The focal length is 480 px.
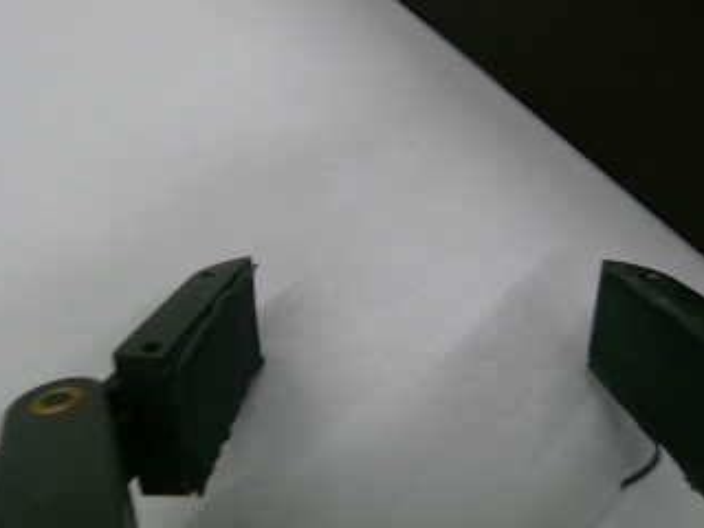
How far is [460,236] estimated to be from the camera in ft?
0.394

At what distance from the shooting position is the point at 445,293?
0.114m

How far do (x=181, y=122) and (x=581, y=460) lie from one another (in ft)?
0.435

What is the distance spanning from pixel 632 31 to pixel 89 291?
135 millimetres

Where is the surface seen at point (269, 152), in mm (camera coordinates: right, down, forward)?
(-22, -30, 132)

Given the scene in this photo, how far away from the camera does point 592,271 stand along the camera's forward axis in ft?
0.377

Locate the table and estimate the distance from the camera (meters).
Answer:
[190, 144], 0.134 meters

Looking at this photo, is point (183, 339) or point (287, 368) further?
point (287, 368)

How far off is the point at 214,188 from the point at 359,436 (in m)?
0.073

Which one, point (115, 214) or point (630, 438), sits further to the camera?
point (115, 214)

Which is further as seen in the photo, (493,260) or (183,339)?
(493,260)

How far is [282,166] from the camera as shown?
130 mm

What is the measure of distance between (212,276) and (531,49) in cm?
9.9

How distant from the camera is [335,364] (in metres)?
0.108

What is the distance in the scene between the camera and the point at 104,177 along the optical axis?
0.427ft

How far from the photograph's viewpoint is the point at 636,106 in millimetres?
105

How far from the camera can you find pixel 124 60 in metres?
0.148

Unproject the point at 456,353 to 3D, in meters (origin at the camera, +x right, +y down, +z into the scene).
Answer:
(0.024, 0.020, 0.108)
